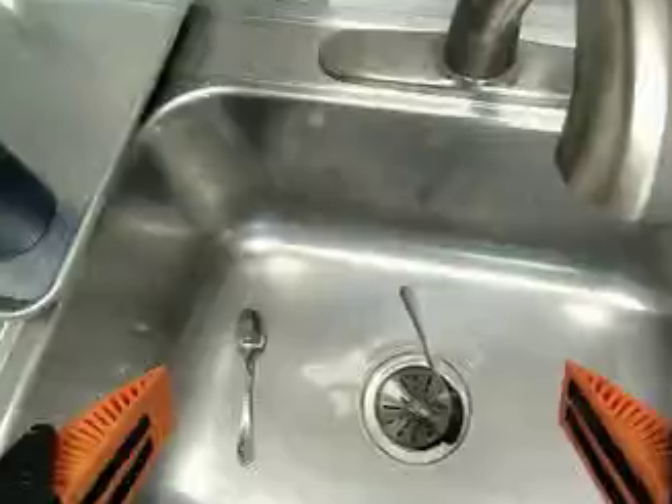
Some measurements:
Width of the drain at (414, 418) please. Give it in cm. 11.2cm
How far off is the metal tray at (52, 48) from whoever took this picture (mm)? 442mm
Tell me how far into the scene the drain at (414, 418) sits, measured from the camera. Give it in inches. 20.4in
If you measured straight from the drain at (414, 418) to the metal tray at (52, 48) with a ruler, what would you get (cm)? 49.5cm
